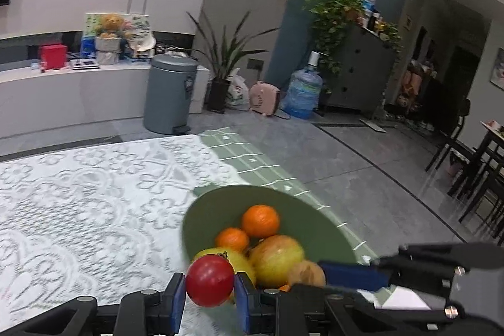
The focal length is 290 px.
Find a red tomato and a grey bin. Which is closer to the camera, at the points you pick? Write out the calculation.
Red tomato: at (210, 274), depth ≈ 14.9 cm
Grey bin: at (173, 74), depth ≈ 133.2 cm
Comparison: 14.9 < 133.2
Closer to the camera: red tomato
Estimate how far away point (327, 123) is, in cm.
236.8
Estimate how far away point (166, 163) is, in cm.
52.1
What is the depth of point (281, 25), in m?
1.976
